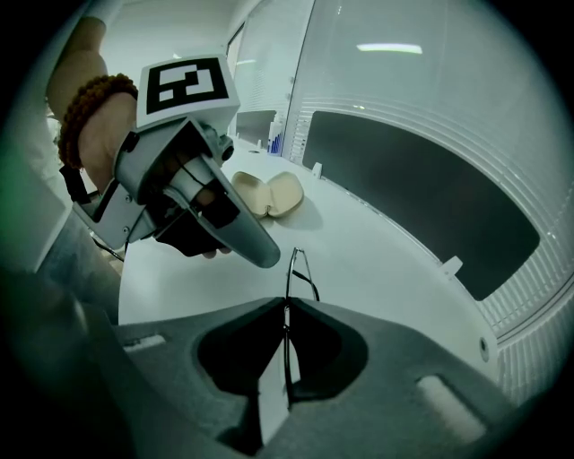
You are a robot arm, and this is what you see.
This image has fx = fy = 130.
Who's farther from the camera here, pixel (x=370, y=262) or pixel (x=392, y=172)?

pixel (x=392, y=172)

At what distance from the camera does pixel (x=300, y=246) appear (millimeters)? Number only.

215

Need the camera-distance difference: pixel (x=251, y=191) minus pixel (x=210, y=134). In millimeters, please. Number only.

237

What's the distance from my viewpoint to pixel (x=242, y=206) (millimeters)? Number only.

86

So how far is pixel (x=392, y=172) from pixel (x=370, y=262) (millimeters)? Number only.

270

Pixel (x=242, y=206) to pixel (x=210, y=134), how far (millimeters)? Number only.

55

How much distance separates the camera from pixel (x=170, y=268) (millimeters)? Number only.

141

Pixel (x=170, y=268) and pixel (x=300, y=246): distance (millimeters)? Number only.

189

